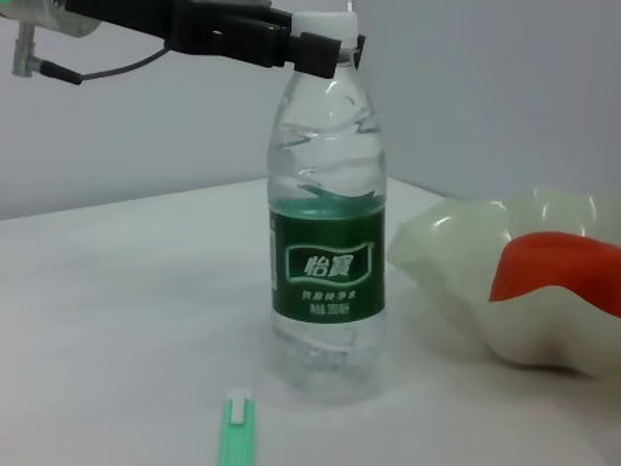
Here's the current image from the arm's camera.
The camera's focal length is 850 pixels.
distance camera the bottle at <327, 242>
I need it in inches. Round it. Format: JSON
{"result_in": 17}

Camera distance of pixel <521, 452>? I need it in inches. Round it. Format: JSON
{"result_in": 15}

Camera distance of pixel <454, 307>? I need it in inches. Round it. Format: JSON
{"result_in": 19}

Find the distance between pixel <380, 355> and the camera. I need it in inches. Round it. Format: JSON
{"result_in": 19}

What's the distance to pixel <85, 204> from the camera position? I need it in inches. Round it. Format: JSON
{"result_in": 33}

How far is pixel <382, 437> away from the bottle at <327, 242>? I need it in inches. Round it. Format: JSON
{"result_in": 4}

